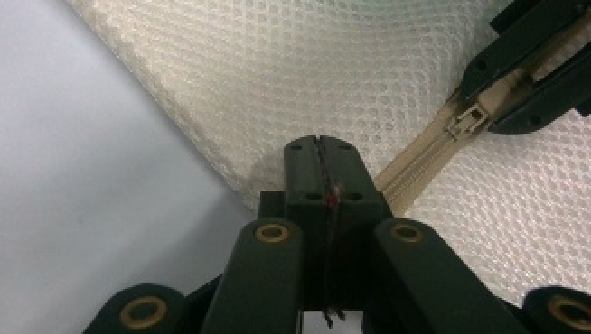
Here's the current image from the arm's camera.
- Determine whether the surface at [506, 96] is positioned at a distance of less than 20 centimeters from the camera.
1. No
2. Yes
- 2.
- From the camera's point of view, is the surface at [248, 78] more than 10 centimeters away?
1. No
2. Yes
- 2.
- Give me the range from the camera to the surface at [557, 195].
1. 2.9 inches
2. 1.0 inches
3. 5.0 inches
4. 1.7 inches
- 3.
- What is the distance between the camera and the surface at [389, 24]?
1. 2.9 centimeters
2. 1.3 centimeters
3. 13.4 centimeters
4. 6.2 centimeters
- 3.
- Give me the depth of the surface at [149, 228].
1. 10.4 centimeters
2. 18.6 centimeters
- 1.
